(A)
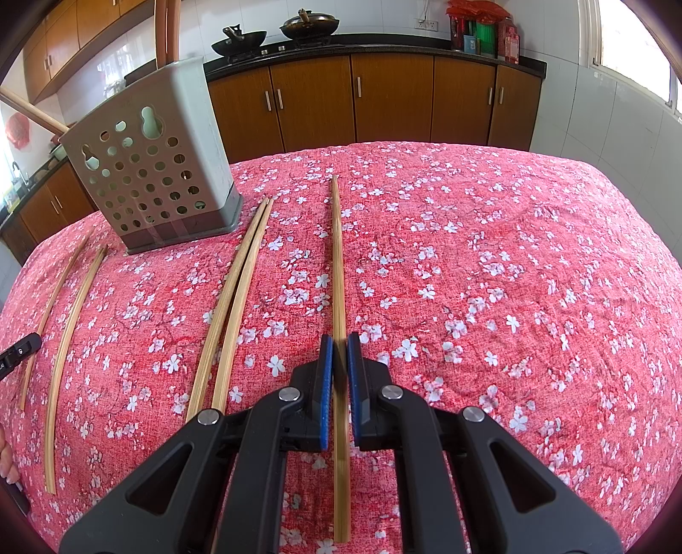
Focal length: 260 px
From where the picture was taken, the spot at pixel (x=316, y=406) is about 7.5 cm away.
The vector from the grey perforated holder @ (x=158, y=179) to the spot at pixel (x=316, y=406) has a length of 18.8 cm.
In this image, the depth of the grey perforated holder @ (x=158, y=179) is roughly 15.2 cm.
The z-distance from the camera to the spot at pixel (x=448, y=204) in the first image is 20.6 cm.
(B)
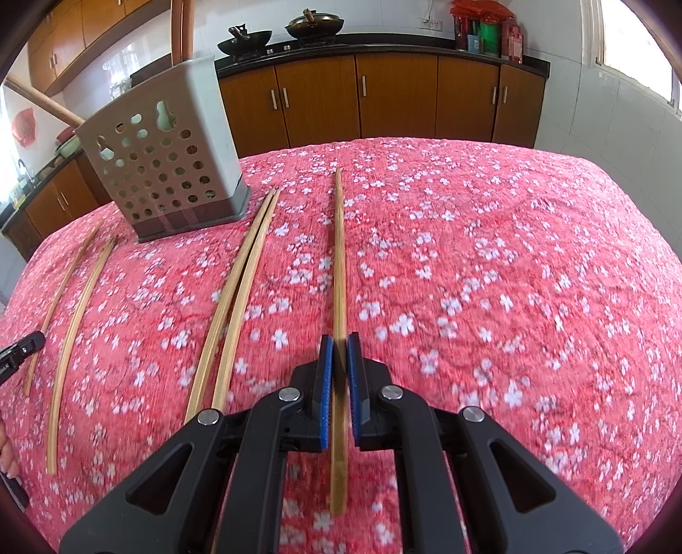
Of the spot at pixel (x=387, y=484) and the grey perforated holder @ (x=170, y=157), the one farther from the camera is the grey perforated holder @ (x=170, y=157).
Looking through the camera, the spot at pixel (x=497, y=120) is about 112.5 cm away.
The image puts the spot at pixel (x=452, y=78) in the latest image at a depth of 96.6 cm.
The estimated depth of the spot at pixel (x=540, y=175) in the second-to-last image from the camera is 24.9 cm.
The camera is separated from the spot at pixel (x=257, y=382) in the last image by 12.0 cm.
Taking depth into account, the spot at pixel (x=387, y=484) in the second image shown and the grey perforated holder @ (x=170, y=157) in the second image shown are 24.5 cm apart.
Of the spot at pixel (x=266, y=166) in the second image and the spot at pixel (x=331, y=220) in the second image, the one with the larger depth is the spot at pixel (x=266, y=166) in the second image.
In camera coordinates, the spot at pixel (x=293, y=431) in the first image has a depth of 6.6 cm.
